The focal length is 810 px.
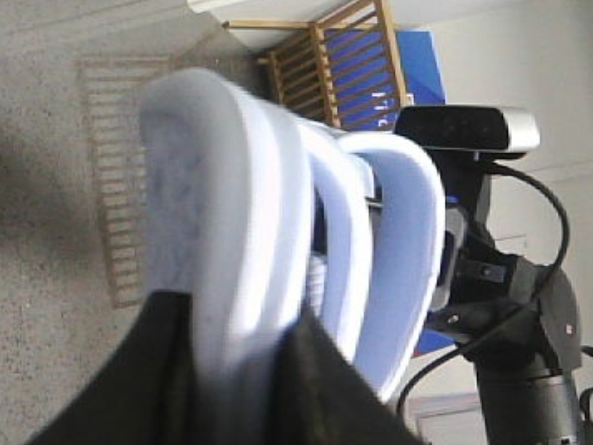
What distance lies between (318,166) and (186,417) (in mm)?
68

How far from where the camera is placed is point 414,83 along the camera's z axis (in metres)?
1.643

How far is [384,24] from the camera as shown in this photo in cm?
138.1

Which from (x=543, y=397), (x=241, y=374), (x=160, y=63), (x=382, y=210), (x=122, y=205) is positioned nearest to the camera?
(x=241, y=374)

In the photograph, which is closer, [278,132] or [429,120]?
[278,132]

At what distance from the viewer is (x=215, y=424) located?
0.103 metres

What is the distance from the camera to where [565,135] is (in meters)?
1.632

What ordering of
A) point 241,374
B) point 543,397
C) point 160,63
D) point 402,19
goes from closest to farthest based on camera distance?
point 241,374 < point 543,397 < point 160,63 < point 402,19

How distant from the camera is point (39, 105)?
0.603 m

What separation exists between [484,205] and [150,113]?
1.011 ft

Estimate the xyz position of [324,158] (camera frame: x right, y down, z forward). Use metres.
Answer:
(0.005, -0.012, 0.151)

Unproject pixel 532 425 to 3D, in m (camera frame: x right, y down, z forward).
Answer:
(0.137, 0.118, 0.499)

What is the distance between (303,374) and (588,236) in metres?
1.621

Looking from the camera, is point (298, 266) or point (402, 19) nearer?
point (298, 266)

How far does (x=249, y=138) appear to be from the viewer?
0.114 meters

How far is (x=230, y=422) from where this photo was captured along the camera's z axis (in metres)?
0.103

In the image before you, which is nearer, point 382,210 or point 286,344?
point 286,344

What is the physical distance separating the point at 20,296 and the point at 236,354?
45.5 centimetres

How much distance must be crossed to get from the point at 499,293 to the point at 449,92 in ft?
4.168

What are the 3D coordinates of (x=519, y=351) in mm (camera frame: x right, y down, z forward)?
(130, 75, 500)

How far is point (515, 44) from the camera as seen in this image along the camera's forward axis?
5.420 feet

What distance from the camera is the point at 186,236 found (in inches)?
4.80

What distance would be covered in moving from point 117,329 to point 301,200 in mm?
588
